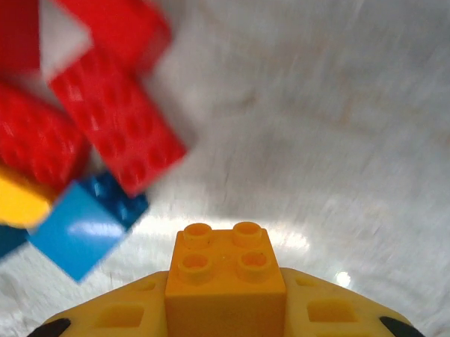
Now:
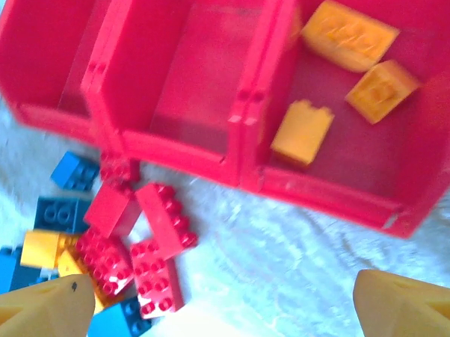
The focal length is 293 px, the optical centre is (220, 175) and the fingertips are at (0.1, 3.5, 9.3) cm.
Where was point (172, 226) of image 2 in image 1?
out of view
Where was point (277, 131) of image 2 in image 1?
out of view
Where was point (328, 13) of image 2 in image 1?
out of view
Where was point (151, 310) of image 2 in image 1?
[139, 176]
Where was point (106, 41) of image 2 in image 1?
out of view
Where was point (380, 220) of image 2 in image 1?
out of view
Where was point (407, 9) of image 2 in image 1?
out of view
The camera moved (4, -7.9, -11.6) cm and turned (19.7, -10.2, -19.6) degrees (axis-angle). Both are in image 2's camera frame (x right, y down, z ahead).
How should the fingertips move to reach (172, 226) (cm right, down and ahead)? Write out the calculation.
In image 1: out of view, so can't triangulate
Depth ≈ 23.6 cm
Right of the camera = (x - centre x) · depth / focal length = (172 - 220) · 23.6 / 293 = -3.9 cm
Down from the camera = (y - centre y) · depth / focal length = (226 - 175) · 23.6 / 293 = 4.1 cm
Offset = (right, down, depth) - fingertips = (-3.9, 4.1, 23.6) - (0.1, 3.5, 9.3) = (-4.0, 0.6, 14.3) cm
Between the fingers? no
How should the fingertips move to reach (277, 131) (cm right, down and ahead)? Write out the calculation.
In image 1: out of view, so can't triangulate
Depth ≈ 23.6 cm
Right of the camera = (x - centre x) · depth / focal length = (277 - 220) · 23.6 / 293 = 4.6 cm
Down from the camera = (y - centre y) · depth / focal length = (131 - 175) · 23.6 / 293 = -3.5 cm
Offset = (right, down, depth) - fingertips = (4.6, -3.5, 23.6) - (0.1, 3.5, 9.3) = (4.5, -7.0, 14.3) cm
Between the fingers? no
